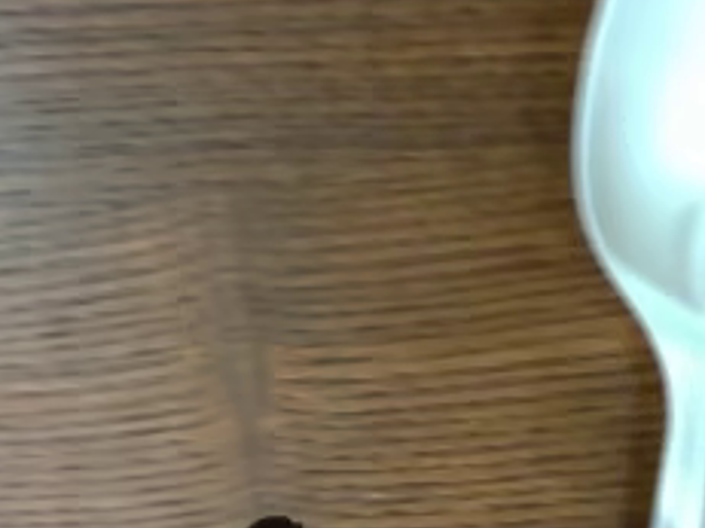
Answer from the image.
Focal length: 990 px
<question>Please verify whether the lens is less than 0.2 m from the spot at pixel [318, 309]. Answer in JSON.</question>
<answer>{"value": true}</answer>
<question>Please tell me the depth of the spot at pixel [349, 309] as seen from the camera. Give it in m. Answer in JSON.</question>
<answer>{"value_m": 0.134}</answer>
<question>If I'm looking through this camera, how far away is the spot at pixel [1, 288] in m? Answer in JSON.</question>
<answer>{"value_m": 0.142}</answer>
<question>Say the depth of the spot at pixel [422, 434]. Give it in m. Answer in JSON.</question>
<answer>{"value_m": 0.135}</answer>
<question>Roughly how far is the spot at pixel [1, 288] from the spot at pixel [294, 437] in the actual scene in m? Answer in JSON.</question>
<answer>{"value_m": 0.043}</answer>
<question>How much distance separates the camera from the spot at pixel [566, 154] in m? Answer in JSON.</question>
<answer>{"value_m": 0.125}</answer>
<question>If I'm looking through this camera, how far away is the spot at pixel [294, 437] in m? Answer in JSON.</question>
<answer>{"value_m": 0.139}</answer>
